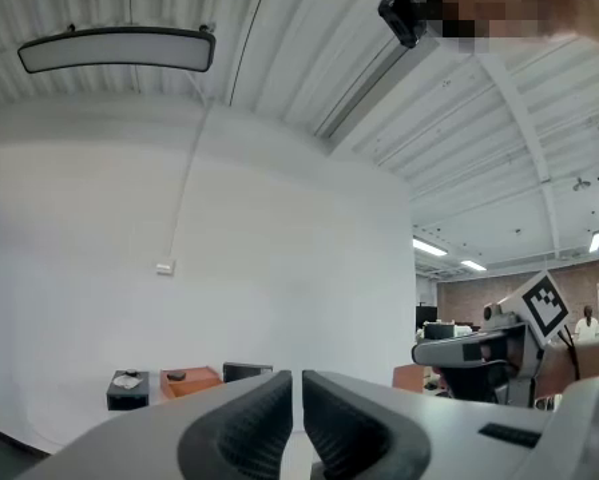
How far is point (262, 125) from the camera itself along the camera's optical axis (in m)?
1.475

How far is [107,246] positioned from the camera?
83.0 cm

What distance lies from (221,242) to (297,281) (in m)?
0.510

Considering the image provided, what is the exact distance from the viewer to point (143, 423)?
0.040 metres

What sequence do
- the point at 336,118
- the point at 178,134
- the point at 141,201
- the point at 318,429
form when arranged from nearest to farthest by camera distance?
the point at 318,429 < the point at 141,201 < the point at 178,134 < the point at 336,118

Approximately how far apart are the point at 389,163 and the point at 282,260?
1519mm

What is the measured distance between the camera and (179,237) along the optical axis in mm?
1012

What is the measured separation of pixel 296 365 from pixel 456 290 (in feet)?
16.927

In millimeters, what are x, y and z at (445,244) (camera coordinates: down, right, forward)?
(-8, 2820, 3460)

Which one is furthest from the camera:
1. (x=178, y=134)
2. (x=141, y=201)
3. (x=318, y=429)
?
(x=178, y=134)

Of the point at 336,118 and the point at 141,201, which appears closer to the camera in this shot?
the point at 141,201

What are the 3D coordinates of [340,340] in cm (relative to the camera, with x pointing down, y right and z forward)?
(66.4, 28.0, 122.5)

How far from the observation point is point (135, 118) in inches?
42.62

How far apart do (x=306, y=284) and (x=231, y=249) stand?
505 mm

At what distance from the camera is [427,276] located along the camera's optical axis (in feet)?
14.179

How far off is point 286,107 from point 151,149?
998 mm

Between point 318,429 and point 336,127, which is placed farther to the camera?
point 336,127

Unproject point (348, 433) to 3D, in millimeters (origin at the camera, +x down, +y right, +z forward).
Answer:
(79, 21, 59)

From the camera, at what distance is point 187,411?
0.185 feet

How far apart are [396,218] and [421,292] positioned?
350.7 centimetres

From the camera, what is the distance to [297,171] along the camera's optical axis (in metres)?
1.473

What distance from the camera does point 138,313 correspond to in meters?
0.807

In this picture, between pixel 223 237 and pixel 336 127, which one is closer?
pixel 223 237
